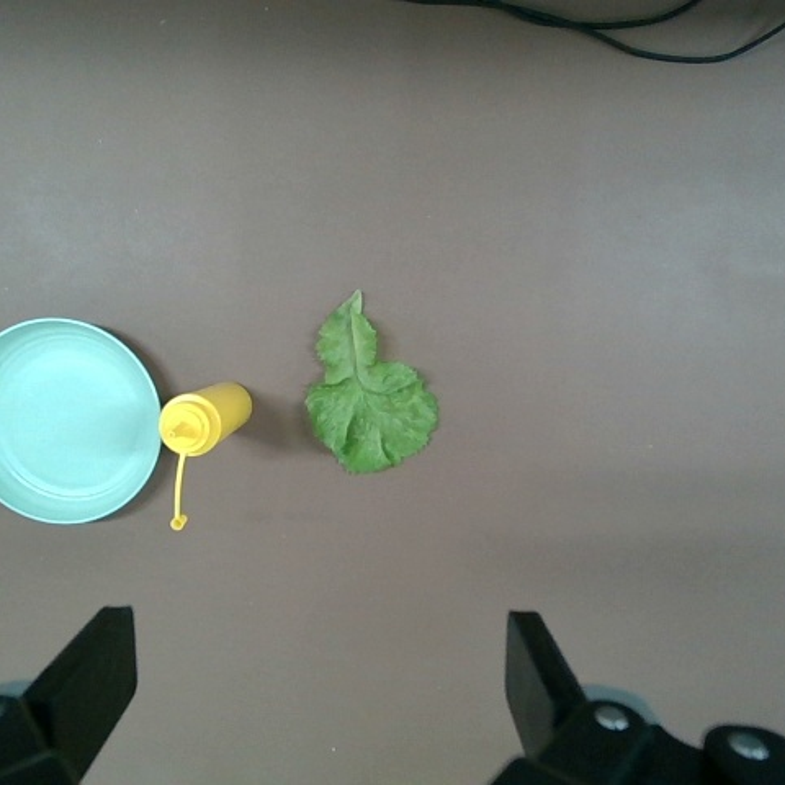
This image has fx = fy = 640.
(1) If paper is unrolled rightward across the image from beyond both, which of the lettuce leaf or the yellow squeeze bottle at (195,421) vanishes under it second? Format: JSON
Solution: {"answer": "the lettuce leaf"}
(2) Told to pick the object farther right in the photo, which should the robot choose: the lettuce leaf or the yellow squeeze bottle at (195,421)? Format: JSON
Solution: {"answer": "the lettuce leaf"}
